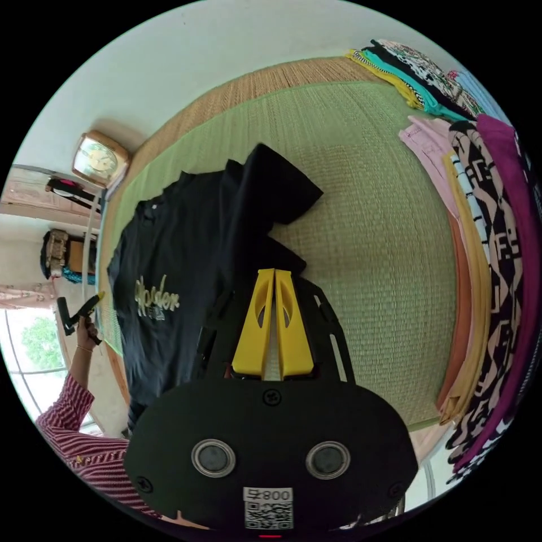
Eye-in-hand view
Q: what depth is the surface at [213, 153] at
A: approximately 30.5 centimetres
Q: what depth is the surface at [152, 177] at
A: approximately 40.6 centimetres
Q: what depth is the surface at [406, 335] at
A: approximately 17.2 centimetres
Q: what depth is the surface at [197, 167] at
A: approximately 32.0 centimetres
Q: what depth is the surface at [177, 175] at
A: approximately 34.7 centimetres
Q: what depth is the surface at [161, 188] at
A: approximately 37.2 centimetres
